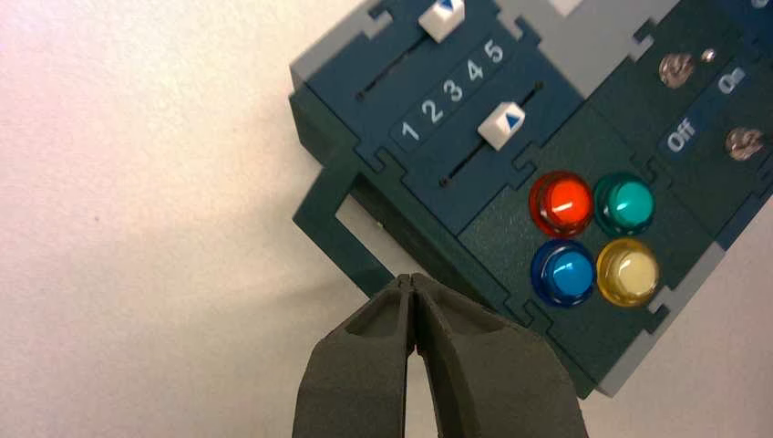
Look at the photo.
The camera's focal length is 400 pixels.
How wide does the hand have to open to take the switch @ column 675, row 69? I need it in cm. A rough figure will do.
2 cm.
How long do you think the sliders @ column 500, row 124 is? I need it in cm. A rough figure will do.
2 cm.
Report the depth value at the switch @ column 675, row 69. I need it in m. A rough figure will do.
0.21 m.
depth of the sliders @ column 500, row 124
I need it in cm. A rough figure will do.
18 cm.
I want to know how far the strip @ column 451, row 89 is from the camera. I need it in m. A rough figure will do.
0.19 m.
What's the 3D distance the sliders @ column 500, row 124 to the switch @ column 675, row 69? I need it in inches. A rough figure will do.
4 in.
